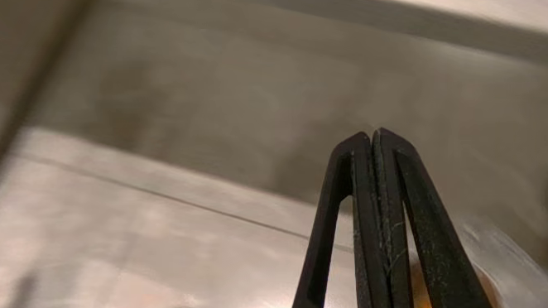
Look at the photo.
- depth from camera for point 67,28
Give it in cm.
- That's 150.4 centimetres.
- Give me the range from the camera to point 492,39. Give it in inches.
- Somewhere near 14.0 inches.
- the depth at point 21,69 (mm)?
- Roughly 1306 millimetres.
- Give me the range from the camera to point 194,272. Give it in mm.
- Roughly 1179 millimetres from the viewpoint.
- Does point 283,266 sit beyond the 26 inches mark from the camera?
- yes
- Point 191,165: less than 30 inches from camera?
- no
